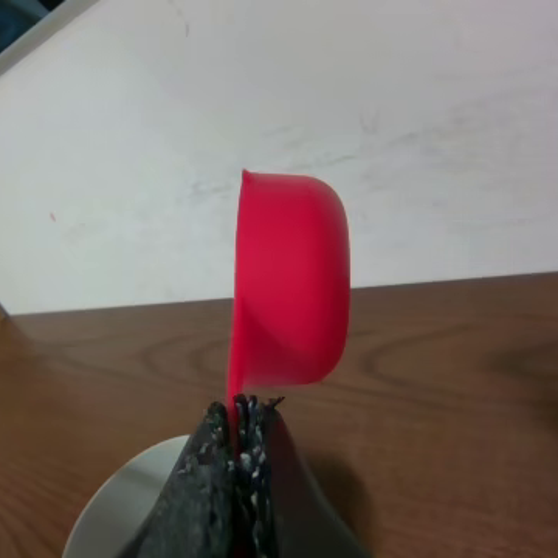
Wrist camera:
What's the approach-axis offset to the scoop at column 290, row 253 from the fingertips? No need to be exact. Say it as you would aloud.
nineteen millimetres

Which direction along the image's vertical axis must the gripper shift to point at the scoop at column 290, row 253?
up

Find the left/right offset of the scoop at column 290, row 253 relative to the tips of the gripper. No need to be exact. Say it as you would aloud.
right by twelve millimetres

